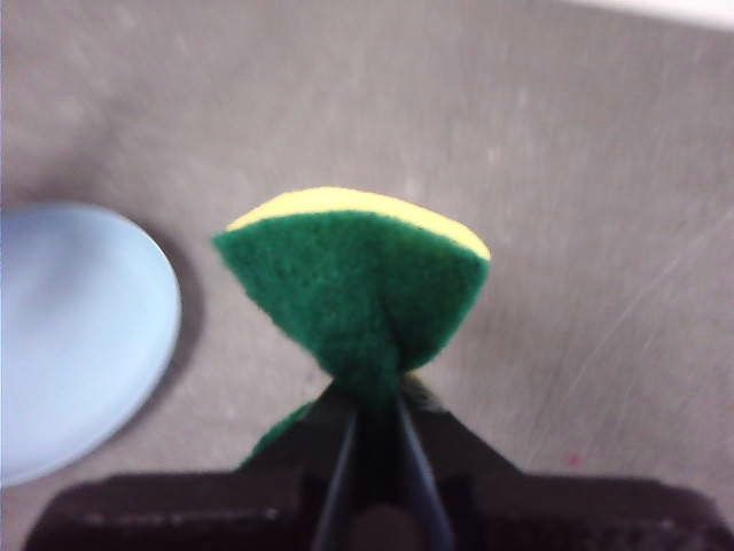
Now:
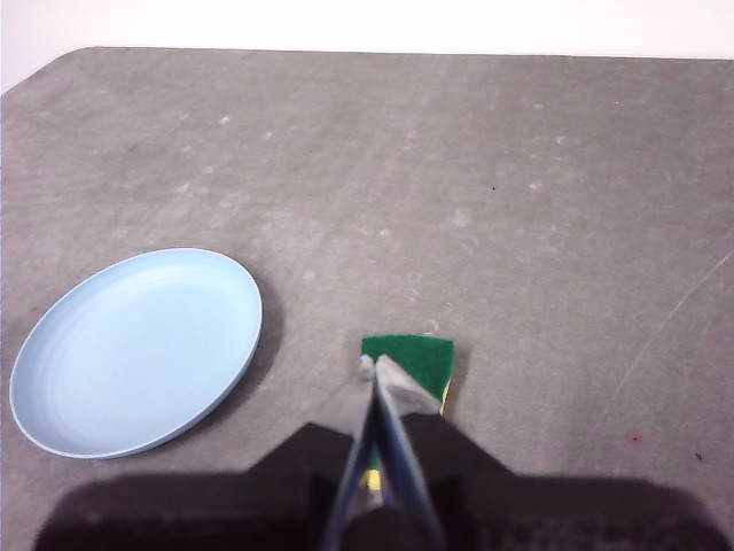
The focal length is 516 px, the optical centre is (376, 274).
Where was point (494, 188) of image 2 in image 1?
[449, 154]
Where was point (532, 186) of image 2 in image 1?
[490, 156]
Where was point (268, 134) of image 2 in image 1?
[183, 45]
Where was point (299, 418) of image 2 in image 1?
[226, 427]
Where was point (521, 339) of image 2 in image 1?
[469, 343]
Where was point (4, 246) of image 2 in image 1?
out of view
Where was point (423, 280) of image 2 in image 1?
hidden
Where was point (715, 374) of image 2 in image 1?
[652, 394]
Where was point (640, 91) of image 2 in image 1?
[608, 49]
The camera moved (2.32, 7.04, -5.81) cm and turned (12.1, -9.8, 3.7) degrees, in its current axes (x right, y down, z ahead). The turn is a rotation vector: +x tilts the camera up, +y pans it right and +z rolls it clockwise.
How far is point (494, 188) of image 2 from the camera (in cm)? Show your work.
Match in image 1: (449, 154)
Lens distortion: small
With the camera's turn undone = (449, 154) rotated by (-12.1, 9.8, -3.7) degrees = (534, 255)
Parallax in y = 255 - 188 = 67 px
Pixels from centre = 255 - 274 = -19 px
Depth = (focal length * move down - pixels from centre * move ahead) / parallax = (516 * 7.04 - (-19) * (-5.81)) / 67 = (3632.64 - 110.39) / 67 = 3522.25 / 67 = 52.6 cm
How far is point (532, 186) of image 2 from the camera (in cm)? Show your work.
Match in image 1: (490, 156)
Lens distortion: small
With the camera's turn undone = (490, 156) rotated by (-12.1, 9.8, -3.7) degrees = (578, 254)
Parallax in y = 254 - 186 = 68 px
Pixels from centre = 254 - 274 = -20 px
Depth = (focal length * move down - pixels from centre * move ahead) / parallax = (516 * 7.04 - (-20) * (-5.81)) / 68 = (3632.64 - 116.2) / 68 = 3516.44 / 68 = 51.7 cm
